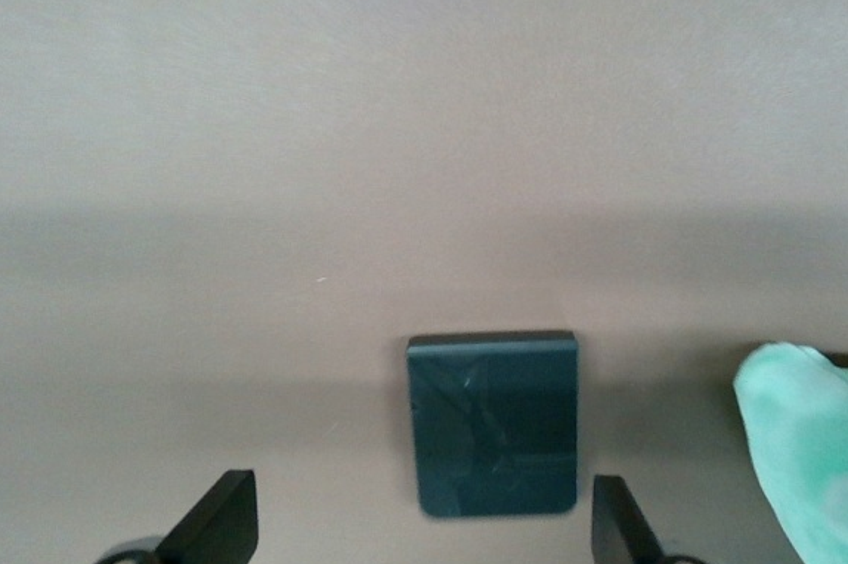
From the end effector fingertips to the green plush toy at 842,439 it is 0.14 metres.
